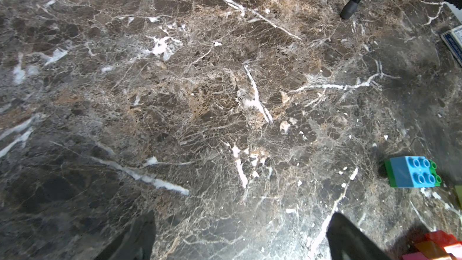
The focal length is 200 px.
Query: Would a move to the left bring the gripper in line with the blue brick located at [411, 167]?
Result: nope
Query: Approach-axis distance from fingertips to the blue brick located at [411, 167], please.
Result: 10.8 centimeters
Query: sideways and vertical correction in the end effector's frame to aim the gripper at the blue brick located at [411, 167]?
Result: 19.6 centimeters right and 6.6 centimeters down
